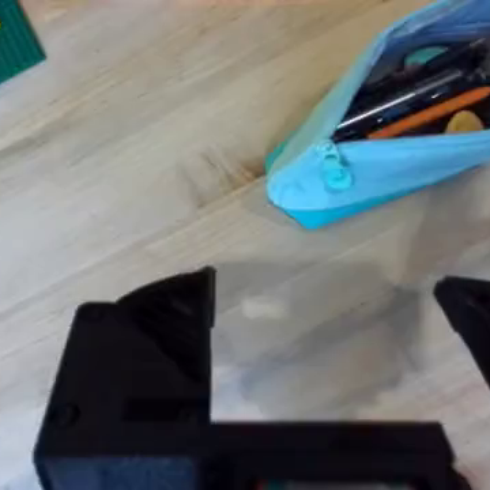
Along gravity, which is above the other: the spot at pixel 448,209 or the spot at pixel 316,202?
The spot at pixel 316,202 is higher.
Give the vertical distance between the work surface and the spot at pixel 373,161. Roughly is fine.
It's 3 inches up.
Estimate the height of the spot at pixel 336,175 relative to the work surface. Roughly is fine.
It's 3 inches up.
